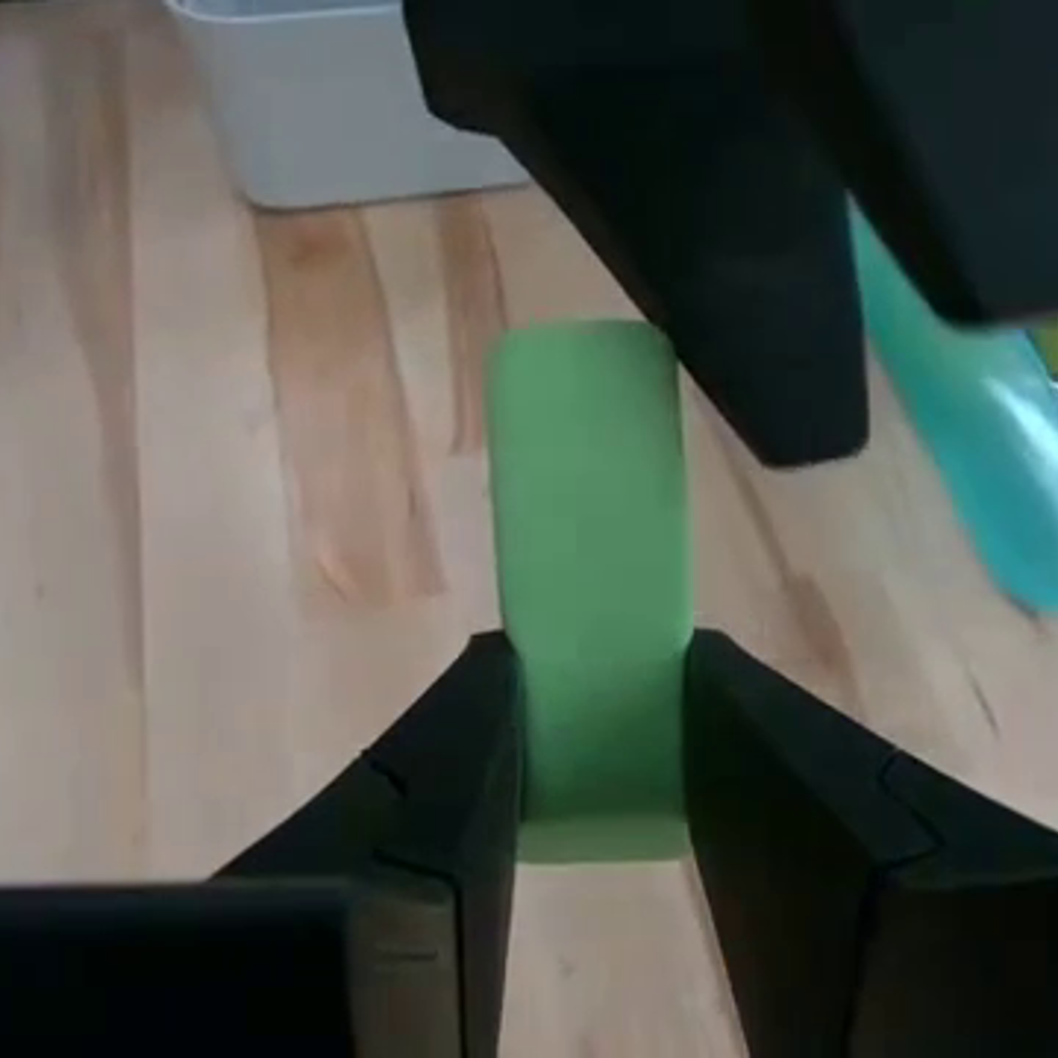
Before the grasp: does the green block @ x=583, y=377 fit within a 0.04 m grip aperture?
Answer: yes
